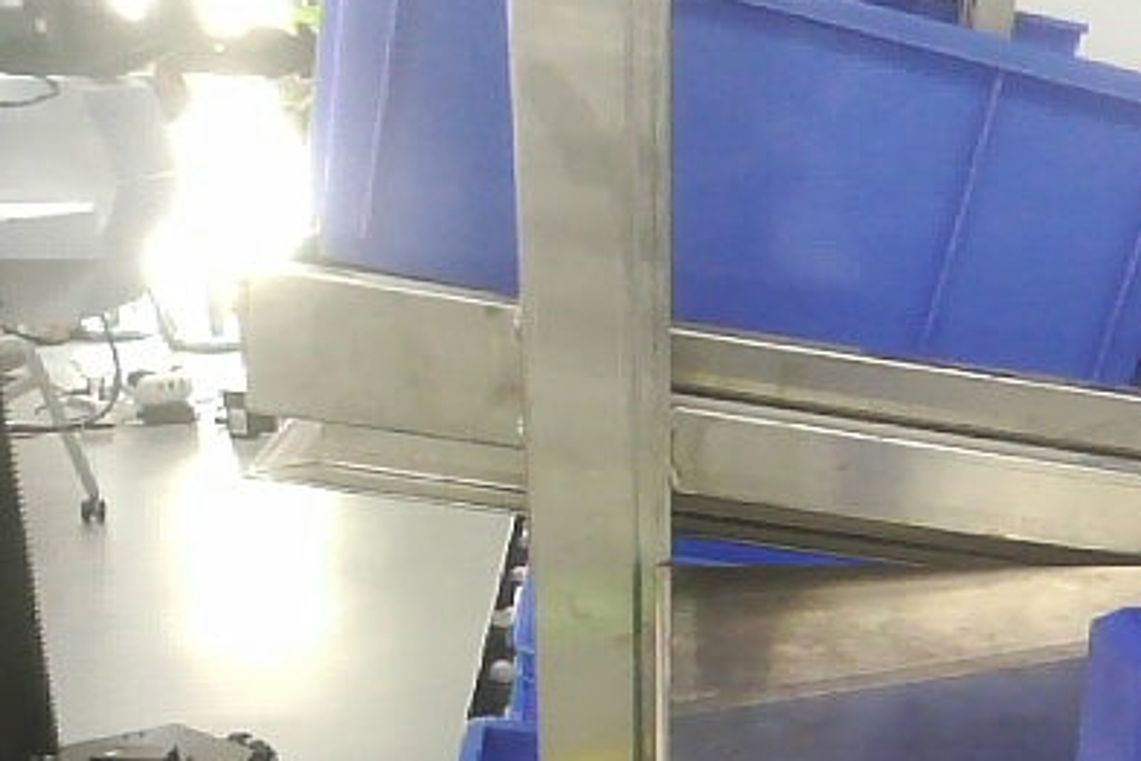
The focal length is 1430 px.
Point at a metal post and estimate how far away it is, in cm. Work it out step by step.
Pixel: (587, 1)
Endpoints: (524, 368), (666, 368)
Size in pixels = 666 - 524 = 142 px
True size ≈ 6.1 cm
Depth = focal length · true size / size in pixels = 1430 · 6.1 / 142 = 61.4 cm
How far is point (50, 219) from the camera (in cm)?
120.6
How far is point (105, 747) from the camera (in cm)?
182.4
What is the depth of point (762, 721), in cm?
50.1
